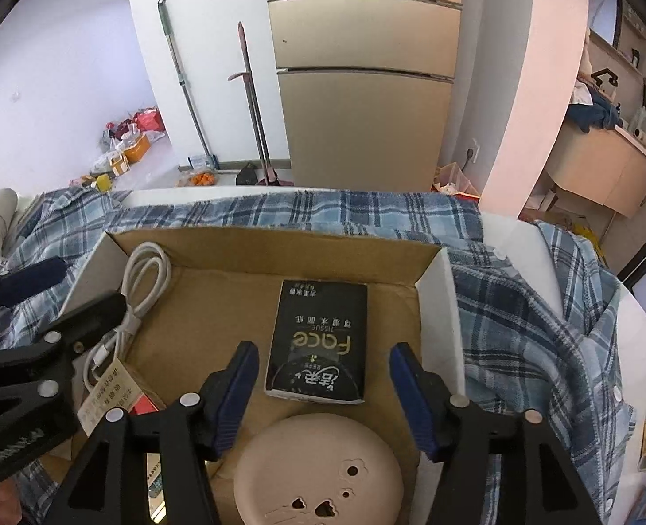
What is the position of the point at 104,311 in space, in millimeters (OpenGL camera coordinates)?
(-99, -21, -92)

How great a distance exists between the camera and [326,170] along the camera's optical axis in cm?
94.2

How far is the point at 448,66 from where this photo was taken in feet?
1.830

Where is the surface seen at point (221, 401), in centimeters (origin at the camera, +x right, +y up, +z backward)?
(-3.0, -4.1, -6.9)

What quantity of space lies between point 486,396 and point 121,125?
3054 mm

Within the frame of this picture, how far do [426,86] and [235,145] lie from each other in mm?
1169

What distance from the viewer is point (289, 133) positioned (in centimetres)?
83.7

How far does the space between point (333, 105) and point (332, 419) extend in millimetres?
828

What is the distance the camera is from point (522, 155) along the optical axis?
0.775m

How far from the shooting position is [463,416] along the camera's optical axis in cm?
6.3

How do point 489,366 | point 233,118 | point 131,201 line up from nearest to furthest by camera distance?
point 489,366 < point 131,201 < point 233,118

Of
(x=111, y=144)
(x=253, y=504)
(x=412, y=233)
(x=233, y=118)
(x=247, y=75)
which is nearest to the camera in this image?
(x=253, y=504)

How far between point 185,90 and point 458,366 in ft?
5.394

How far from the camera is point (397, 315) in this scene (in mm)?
157

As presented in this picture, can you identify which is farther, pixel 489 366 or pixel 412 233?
pixel 412 233

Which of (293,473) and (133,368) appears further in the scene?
(133,368)

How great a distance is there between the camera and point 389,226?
0.693ft

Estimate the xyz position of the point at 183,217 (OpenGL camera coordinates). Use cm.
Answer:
(-12.7, 4.2, -22.3)

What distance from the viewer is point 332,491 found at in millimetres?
90

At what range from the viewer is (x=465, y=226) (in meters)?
0.208

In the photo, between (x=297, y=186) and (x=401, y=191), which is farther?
(x=297, y=186)

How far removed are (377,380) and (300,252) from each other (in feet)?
0.276

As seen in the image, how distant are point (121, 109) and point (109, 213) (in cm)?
296.2
